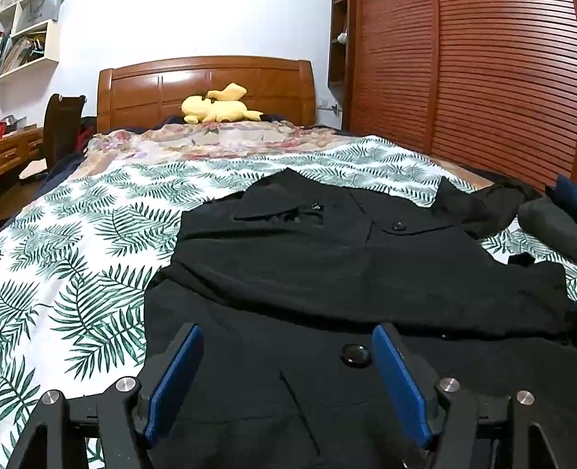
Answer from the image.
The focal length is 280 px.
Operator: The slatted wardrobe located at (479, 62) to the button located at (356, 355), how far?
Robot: Somewhere around 44.1 inches.
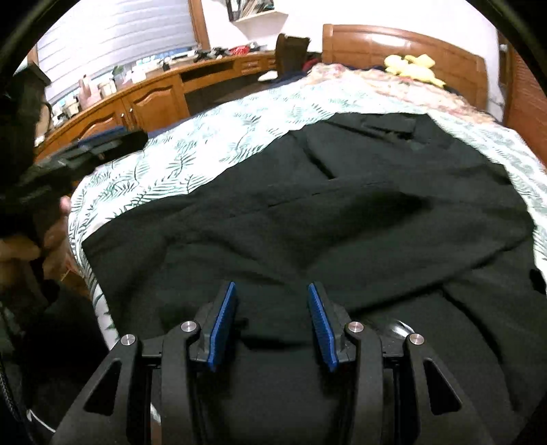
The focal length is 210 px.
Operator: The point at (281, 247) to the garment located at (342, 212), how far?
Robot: Somewhere around 2.2 inches.
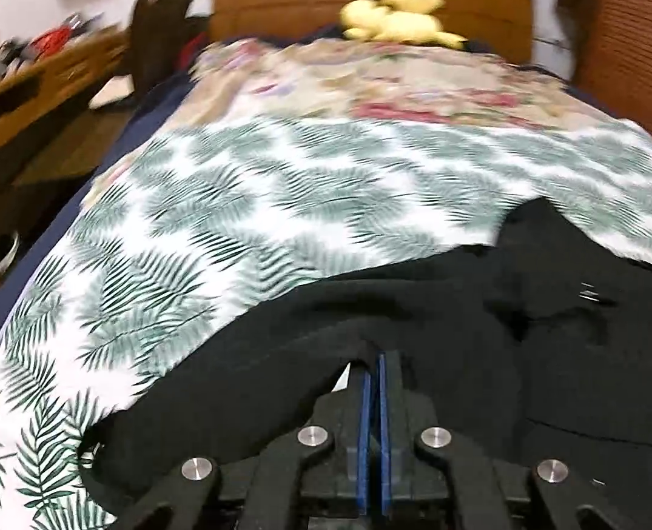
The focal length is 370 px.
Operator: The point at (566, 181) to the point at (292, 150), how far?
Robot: Somewhere around 18.9 inches.
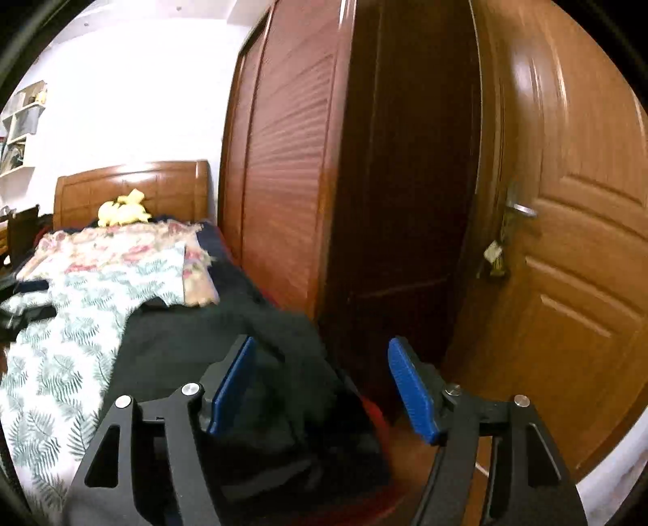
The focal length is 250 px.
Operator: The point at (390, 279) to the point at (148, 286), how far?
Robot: Somewhere around 34.5 inches.
